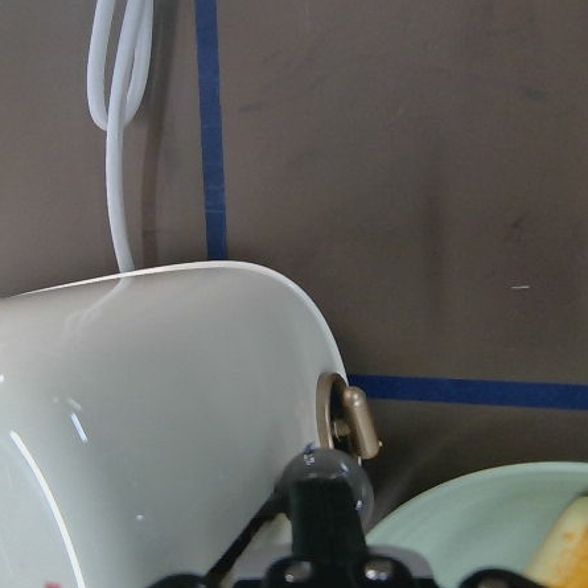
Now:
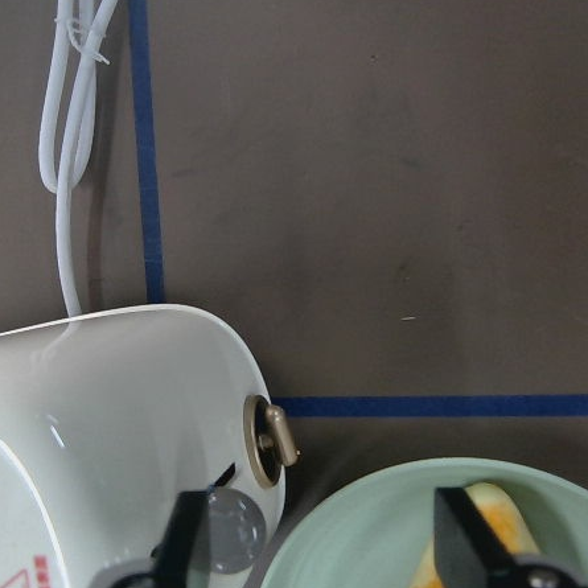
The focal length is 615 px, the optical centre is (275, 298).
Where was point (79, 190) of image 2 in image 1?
[133, 129]
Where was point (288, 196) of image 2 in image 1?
[377, 135]
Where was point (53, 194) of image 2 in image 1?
[104, 134]
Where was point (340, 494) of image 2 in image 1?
[428, 495]
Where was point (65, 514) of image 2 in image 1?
[87, 532]
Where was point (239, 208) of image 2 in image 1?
[317, 149]
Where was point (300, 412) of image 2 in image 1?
[381, 394]
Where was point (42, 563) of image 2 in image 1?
out of view
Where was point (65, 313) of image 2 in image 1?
[116, 268]
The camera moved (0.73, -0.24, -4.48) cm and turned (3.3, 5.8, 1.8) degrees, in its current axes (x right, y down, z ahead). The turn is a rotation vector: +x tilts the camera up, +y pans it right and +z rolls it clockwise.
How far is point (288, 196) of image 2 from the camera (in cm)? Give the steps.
In image 1: (377, 135)
Lens distortion: small
Corrected for the turn = (377, 135) rotated by (-3.3, -5.8, -1.8) degrees = (308, 172)
Disparity in y = 172 - 196 = -24 px
Pixels from centre = 172 - 298 = -126 px
Depth = (focal length * move down - pixels from centre * move ahead) / disparity = (615 * (-0.24) - (-126) * (-4.48)) / (-24) = (-147.6 - 564.48) / (-24) = -712.08 / (-24) = 29.7 cm
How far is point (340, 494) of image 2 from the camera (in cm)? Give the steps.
In image 1: (428, 495)
Lens distortion: small
Corrected for the turn = (428, 495) rotated by (-3.3, -5.8, -1.8) degrees = (372, 526)
Disparity in x = 372 - 340 = 32 px
Pixels from centre = 372 - 275 = 97 px
Depth = (focal length * move right - pixels from centre * move ahead) / disparity = (615 * 0.73 - 97 * (-4.48)) / 32 = (448.95 - (-434.56)) / 32 = 883.51 / 32 = 27.6 cm
